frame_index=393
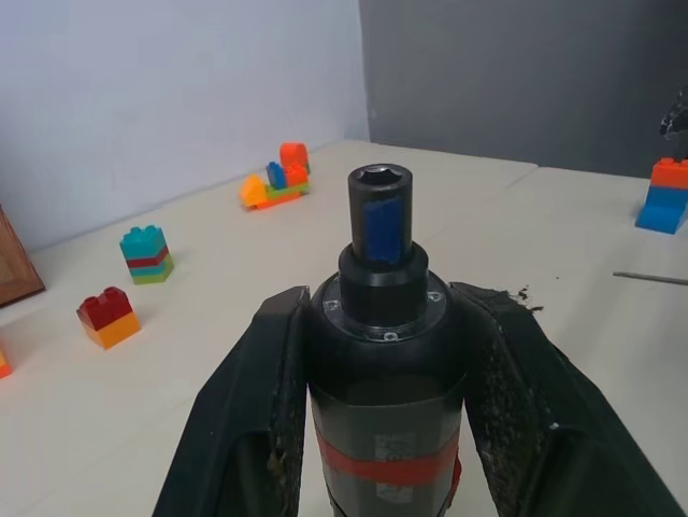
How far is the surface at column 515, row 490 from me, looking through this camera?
about 2.6 inches
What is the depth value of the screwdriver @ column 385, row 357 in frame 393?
about 3.0 inches
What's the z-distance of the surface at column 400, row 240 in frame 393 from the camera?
about 3.0 inches
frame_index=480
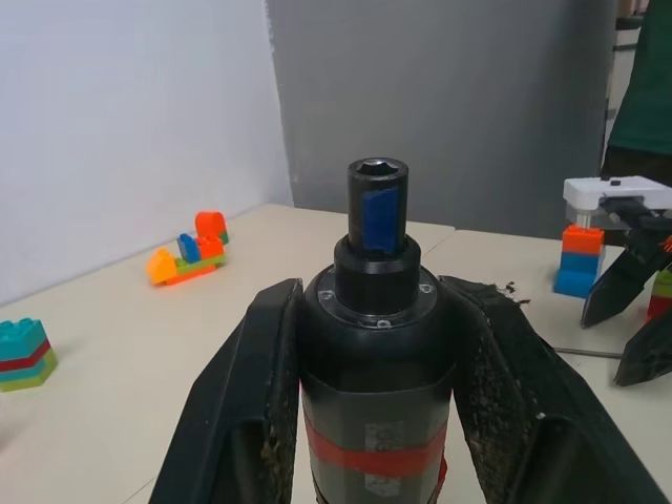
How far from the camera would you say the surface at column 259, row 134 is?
about 32.1 inches
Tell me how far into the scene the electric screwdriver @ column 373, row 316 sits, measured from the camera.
about 3.0 inches
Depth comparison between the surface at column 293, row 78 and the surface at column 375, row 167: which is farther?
the surface at column 293, row 78
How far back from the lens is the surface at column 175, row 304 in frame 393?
about 15.5 inches
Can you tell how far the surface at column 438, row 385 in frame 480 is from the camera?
about 3.1 inches
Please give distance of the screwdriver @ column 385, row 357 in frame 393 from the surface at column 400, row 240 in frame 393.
about 0.8 inches
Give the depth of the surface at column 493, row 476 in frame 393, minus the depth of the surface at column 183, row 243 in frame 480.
-17.9 inches
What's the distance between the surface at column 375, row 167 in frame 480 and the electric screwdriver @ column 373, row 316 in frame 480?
about 1.1 inches
